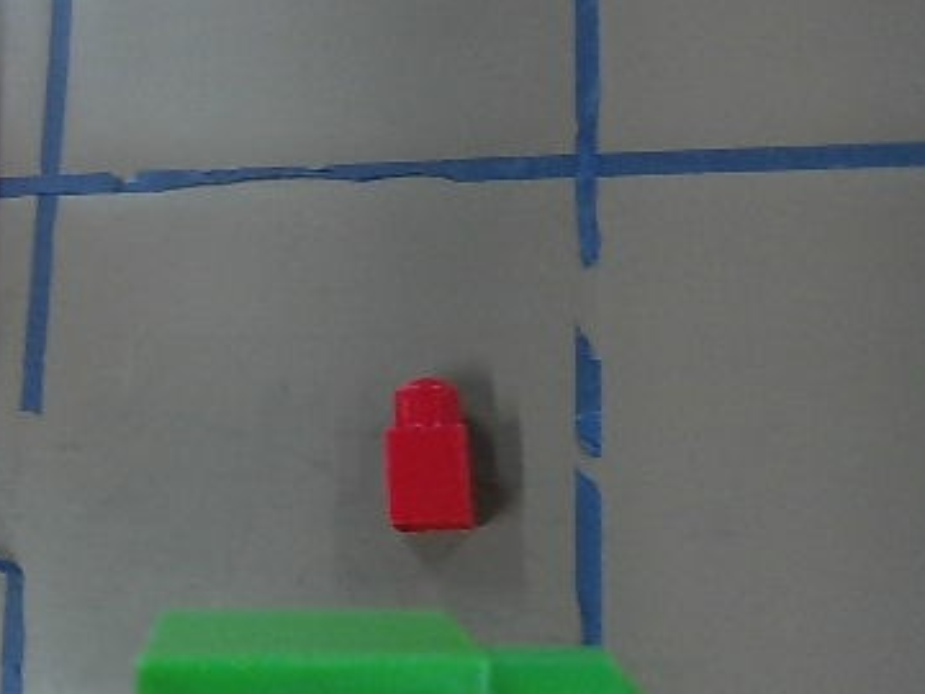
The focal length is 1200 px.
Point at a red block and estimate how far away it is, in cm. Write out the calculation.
Pixel: (427, 445)
Edges: (422, 378), (433, 530)
Span in the image = sqrt((433 - 422)^2 + (530 - 378)^2) = 152 px
Actual span: about 6.0 cm
Distance from the camera = focal length * actual span / span in the image = 1200 * 6.0 / 152 = 47.4 cm
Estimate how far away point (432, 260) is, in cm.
49.5
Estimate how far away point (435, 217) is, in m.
0.50
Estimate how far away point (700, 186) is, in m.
0.47
